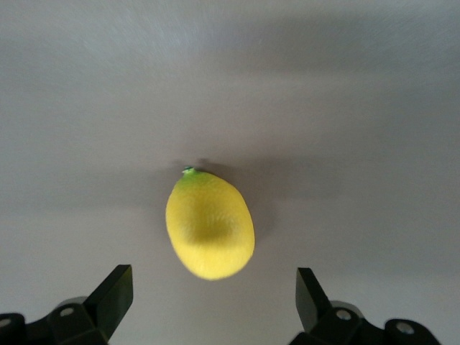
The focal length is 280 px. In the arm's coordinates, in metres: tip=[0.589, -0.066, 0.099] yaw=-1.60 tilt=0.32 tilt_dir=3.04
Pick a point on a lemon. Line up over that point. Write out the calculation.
Lemon: at (210, 226)
Where the gripper would land: (218, 242)
Offset right in the picture ≈ -0.005 m
Offset up in the picture ≈ 0.011 m
Picture right, in the arm's axes = (cos(yaw), sin(yaw)) = (cos(-1.60), sin(-1.60)) = (-0.029, -1.000)
Picture up, in the arm's axes = (-sin(yaw), cos(yaw)) = (1.000, -0.029)
Move = offset right · picture right + offset up · picture up = -0.005 · (-0.029, -1.000) + 0.011 · (1.000, -0.029) = (0.011, 0.005) m
New position = tip + move = (0.589, -0.066) + (0.011, 0.005) = (0.600, -0.061) m
Distance to move = √(0.011² + 0.005²) = 0.012 m
Lined up already (within 0.02 m)? 0.012 < 0.02, so yes
